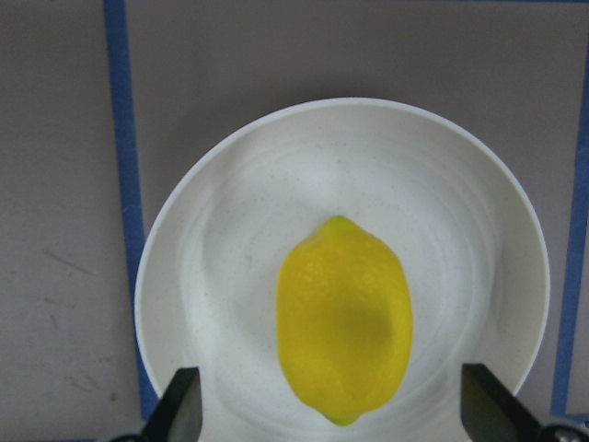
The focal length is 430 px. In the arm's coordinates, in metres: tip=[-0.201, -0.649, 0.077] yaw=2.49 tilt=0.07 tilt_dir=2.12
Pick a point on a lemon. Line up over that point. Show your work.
Lemon: pixel (344, 318)
Going straight down, the gripper lands at: (324, 363)
Gap right in the image ~ 0.008 m
Gap up in the image ~ 0.019 m
Image right, in the arm's axes = (cos(yaw), sin(yaw)) = (cos(2.49), sin(2.49)) = (-0.795, 0.606)
Image up, in the arm's axes = (-sin(yaw), cos(yaw)) = (-0.606, -0.795)
Move = gap right * image right + gap up * image up = 0.008 * (-0.795, 0.606) + 0.019 * (-0.606, -0.795) = (-0.018, -0.010) m
New position = tip + move = (-0.201, -0.649) + (-0.018, -0.010) = (-0.219, -0.659) m
Distance to move = sqrt((-0.018)**2 + (-0.010)**2) = 0.021 m
Lined up before moving (within 0.02 m)? 0.021 >= 0.02, so no
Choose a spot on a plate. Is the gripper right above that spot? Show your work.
Plate: pixel (385, 165)
Going straight down, the gripper lands at: (324, 363)
Gap right in the image ~ 0.037 m
Gap up in the image ~ 0.077 m
Image right, in the arm's axes = (cos(yaw), sin(yaw)) = (cos(2.49), sin(2.49)) = (-0.795, 0.606)
Image up, in the arm's axes = (-sin(yaw), cos(yaw)) = (-0.606, -0.795)
Move = gap right * image right + gap up * image up = 0.037 * (-0.795, 0.606) + 0.077 * (-0.606, -0.795) = (-0.076, -0.039) m
New position = tip + move = (-0.201, -0.649) + (-0.076, -0.039) = (-0.277, -0.688) m
Distance to move = sqrt((-0.076)**2 + (-0.039)**2) = 0.085 m
Lined up (within 0.02 m)? 0.085 >= 0.02, so no
